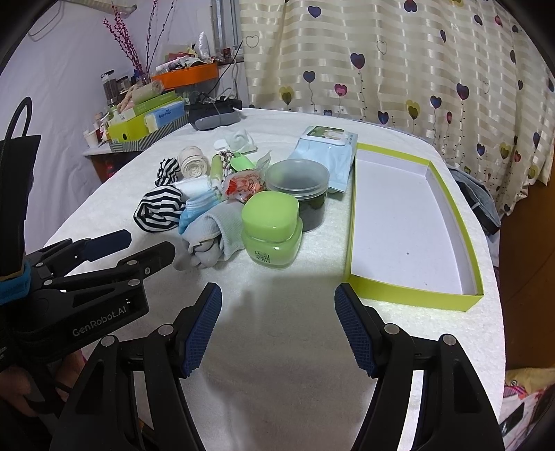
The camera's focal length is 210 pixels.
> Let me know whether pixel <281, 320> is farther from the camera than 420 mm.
No.
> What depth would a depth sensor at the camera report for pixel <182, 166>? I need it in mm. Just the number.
304
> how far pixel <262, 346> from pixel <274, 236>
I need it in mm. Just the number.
91
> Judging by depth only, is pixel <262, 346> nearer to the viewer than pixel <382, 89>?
Yes.
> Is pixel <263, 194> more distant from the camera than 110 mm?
Yes.
